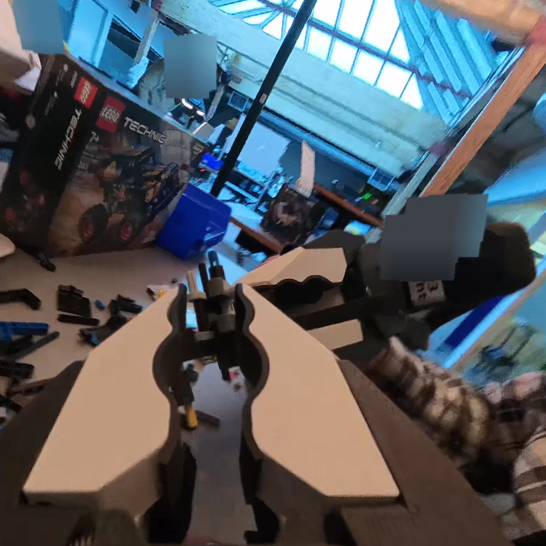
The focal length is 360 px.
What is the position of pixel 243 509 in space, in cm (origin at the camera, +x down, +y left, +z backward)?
(16.4, 2.0, -22.6)

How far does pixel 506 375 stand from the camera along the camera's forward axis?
4.014 m

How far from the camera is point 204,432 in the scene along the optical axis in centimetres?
27.2

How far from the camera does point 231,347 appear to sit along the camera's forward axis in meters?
0.143

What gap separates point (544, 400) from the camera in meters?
0.397

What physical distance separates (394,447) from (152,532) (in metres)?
0.172

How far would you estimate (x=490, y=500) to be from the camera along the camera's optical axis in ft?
1.181

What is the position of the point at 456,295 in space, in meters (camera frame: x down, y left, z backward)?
(0.018, -0.119, -0.266)

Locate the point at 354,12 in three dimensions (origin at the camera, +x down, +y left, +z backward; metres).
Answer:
(-3.551, -1.025, -5.869)

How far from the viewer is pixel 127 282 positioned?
0.439m

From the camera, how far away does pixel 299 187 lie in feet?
7.765

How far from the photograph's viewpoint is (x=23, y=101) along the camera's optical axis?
3116 mm

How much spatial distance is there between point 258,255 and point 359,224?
147.4cm

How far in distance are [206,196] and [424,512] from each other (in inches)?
31.39

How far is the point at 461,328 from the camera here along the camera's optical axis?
4499 millimetres

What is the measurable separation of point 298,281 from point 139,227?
38.1 centimetres

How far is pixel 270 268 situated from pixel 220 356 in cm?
9.0
